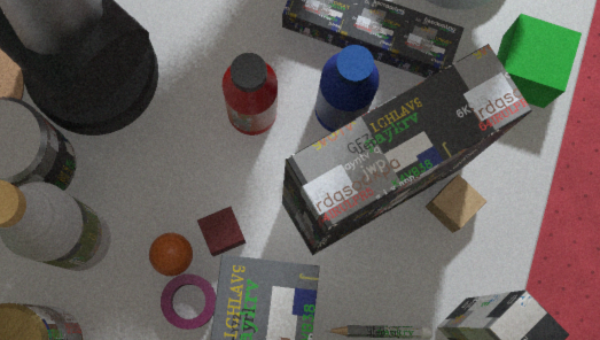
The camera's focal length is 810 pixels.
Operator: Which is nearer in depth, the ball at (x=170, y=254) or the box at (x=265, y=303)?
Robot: The box.
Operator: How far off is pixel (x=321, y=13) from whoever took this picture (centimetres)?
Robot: 76.4 centimetres.
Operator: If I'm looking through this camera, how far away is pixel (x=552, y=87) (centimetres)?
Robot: 73.6 centimetres.
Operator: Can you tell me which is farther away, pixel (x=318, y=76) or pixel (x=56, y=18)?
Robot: Pixel (x=318, y=76).
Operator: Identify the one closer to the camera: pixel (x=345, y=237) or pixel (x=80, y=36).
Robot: Pixel (x=80, y=36).
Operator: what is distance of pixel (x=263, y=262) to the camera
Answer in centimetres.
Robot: 56.8 centimetres.
